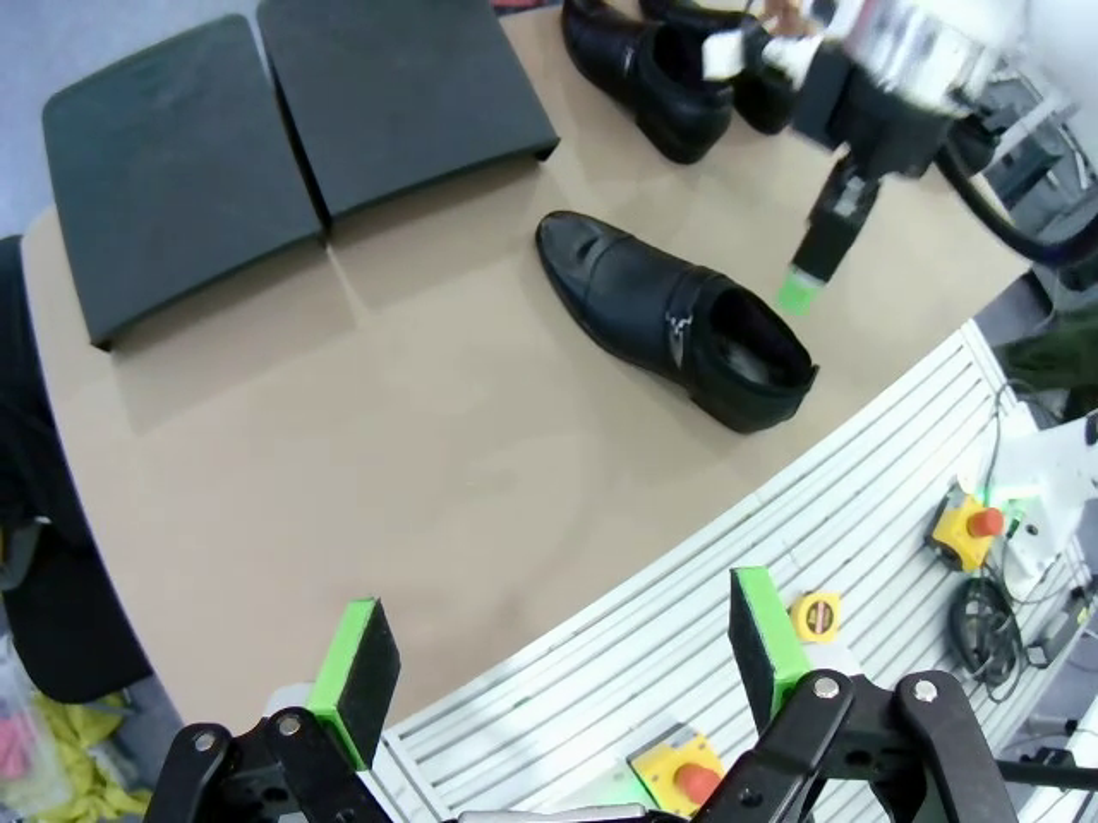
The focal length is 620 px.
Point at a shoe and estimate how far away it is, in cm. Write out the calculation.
Position in the image: (669, 316)
Edges: (637, 366), (699, 267)
Apparent span = √((699 - 637)² + (366 - 267)²) = 117 px
Actual span ≈ 9.8 cm
Distance = focal length · actual span / apparent span = 620 · 9.8 / 117 = 51.9 cm
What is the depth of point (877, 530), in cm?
71.5
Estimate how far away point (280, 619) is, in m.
0.437
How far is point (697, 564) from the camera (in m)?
0.662
